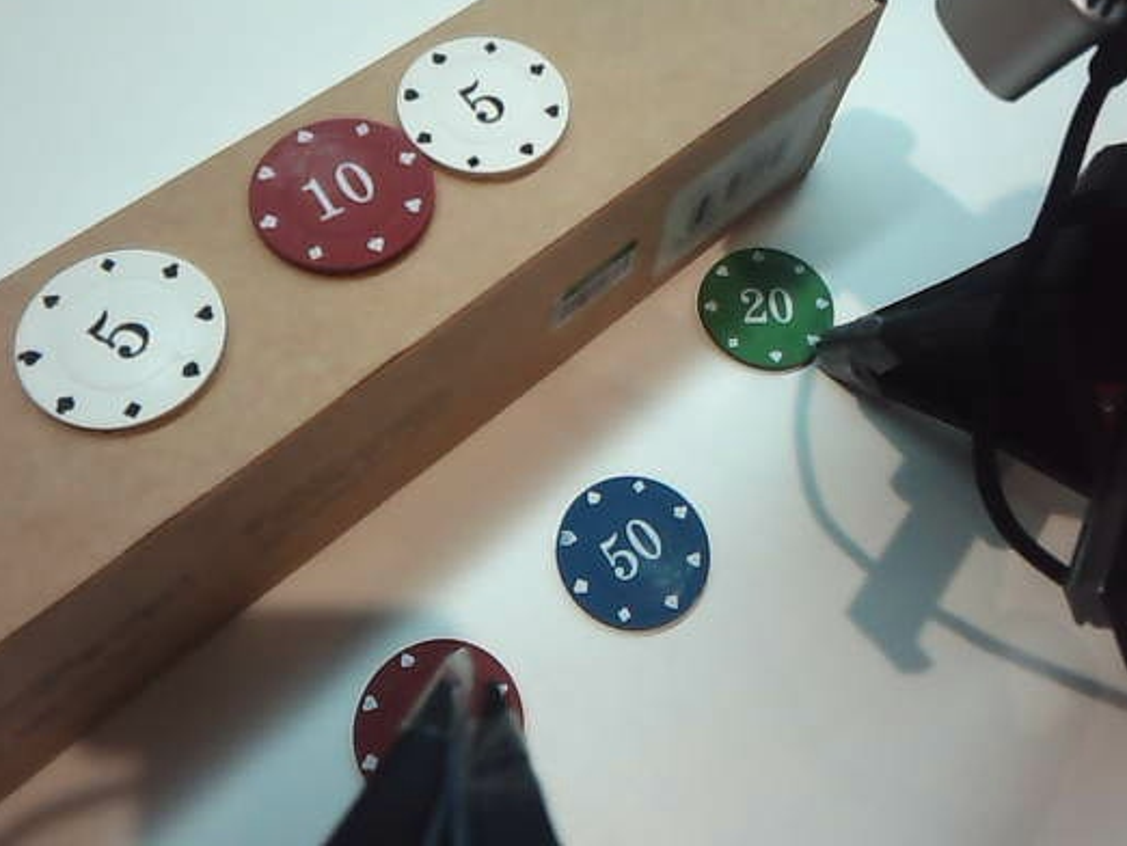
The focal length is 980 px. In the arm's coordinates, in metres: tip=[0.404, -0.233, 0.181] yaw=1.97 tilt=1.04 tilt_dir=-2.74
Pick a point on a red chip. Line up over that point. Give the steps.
Red chip: pixel (340, 193)
Where the gripper would land: (506, 832)
Gap right in the picture ~ -0.037 m
Gap up in the picture ~ 0.113 m
Picture right, in the arm's axes = (cos(yaw), sin(yaw)) = (cos(1.97), sin(1.97)) = (-0.389, 0.921)
Picture up, in the arm's axes = (-sin(yaw), cos(yaw)) = (-0.921, -0.389)
Move = gap right * picture right + gap up * picture up = -0.037 * (-0.389, 0.921) + 0.113 * (-0.921, -0.389) = (-0.090, -0.078) m
New position = tip + move = (0.404, -0.233) + (-0.090, -0.078) = (0.314, -0.311) m
Length of the move = sqrt((-0.090)**2 + (-0.078)**2) = 0.119 m
Lined up to begin with (within 0.02 m)? 0.119 >= 0.02, so no
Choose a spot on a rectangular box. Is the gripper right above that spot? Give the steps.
Rectangular box: pixel (44, 560)
Where the gripper would land: (506, 832)
Gap right in the picture ~ -0.079 m
Gap up in the picture ~ 0.036 m
Picture right, in the arm's axes = (cos(yaw), sin(yaw)) = (cos(1.97), sin(1.97)) = (-0.389, 0.921)
Picture up, in the arm's axes = (-sin(yaw), cos(yaw)) = (-0.921, -0.389)
Move = gap right * picture right + gap up * picture up = -0.079 * (-0.389, 0.921) + 0.036 * (-0.921, -0.389) = (-0.002, -0.087) m
New position = tip + move = (0.404, -0.233) + (-0.002, -0.087) = (0.402, -0.320) m
Length of the move = sqrt((-0.002)**2 + (-0.087)**2) = 0.087 m
Lined up (within 0.02 m)? 0.087 >= 0.02, so no
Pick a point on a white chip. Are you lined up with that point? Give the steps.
White chip: pixel (119, 337)
Where the gripper would land: (506, 832)
Gap right in the picture ~ -0.075 m
Gap up in the picture ~ 0.077 m
Picture right, in the arm's axes = (cos(yaw), sin(yaw)) = (cos(1.97), sin(1.97)) = (-0.389, 0.921)
Picture up, in the arm's axes = (-sin(yaw), cos(yaw)) = (-0.921, -0.389)
Move = gap right * picture right + gap up * picture up = -0.075 * (-0.389, 0.921) + 0.077 * (-0.921, -0.389) = (-0.042, -0.099) m
New position = tip + move = (0.404, -0.233) + (-0.042, -0.099) = (0.362, -0.332) m
Length of the move = sqrt((-0.042)**2 + (-0.099)**2) = 0.108 m
Lined up (within 0.02 m)? 0.108 >= 0.02, so no
